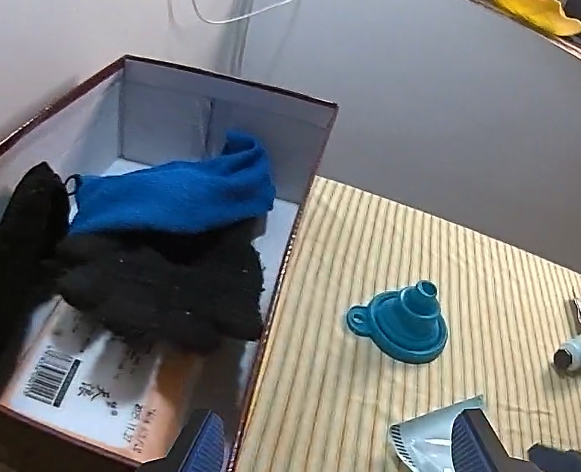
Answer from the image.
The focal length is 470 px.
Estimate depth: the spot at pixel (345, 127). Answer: approx. 0.787 meters
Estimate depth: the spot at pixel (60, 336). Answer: approx. 0.205 meters
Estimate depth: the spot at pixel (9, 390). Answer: approx. 0.175 meters
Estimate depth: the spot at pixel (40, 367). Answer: approx. 0.189 meters
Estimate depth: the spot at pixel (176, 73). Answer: approx. 0.356 meters
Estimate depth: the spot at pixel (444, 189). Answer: approx. 0.809 meters
